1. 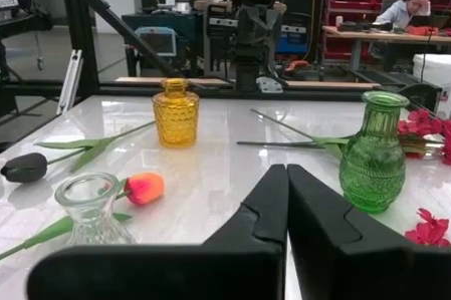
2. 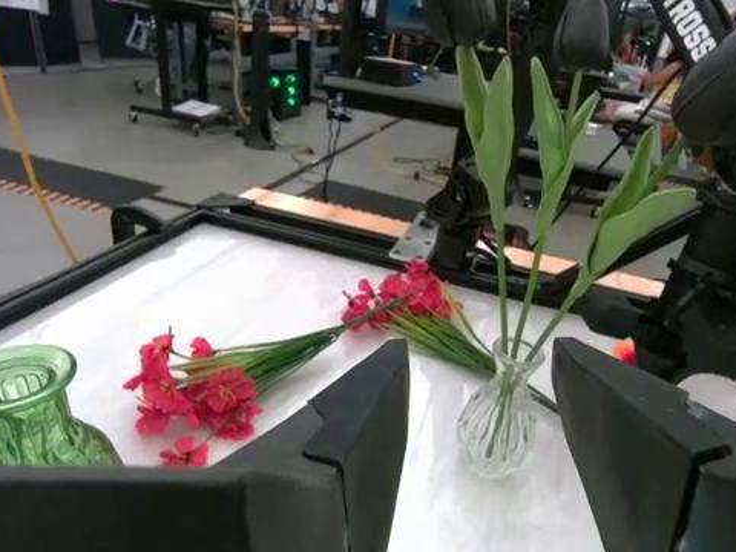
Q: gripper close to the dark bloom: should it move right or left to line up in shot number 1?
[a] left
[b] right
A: a
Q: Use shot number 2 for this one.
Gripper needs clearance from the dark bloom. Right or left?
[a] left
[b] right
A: a
